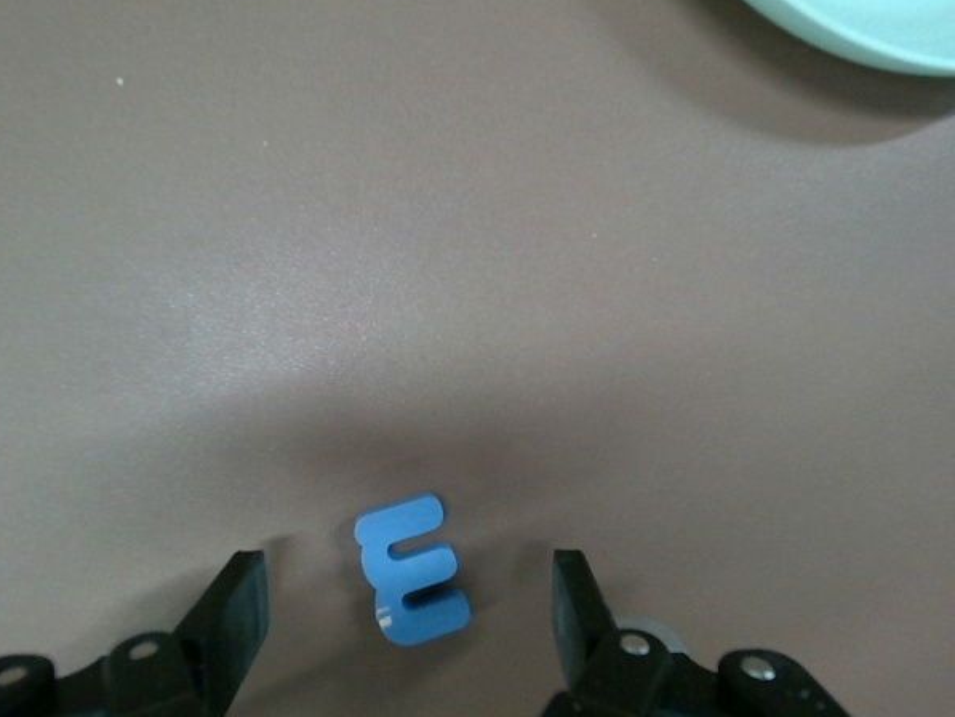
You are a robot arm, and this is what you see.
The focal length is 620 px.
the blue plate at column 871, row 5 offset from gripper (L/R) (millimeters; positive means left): -141
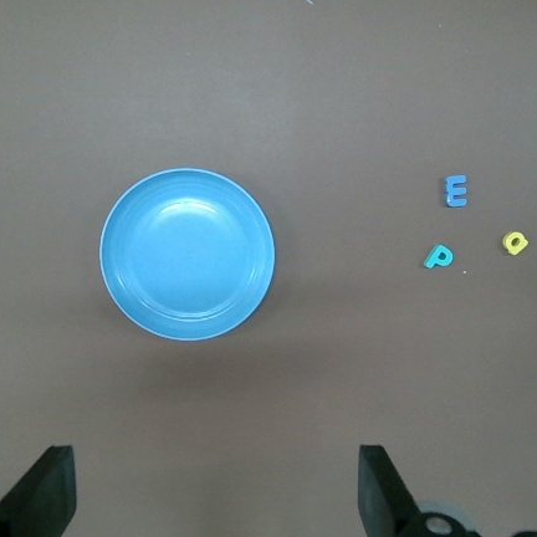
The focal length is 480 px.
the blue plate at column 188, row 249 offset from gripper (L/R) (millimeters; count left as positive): +61
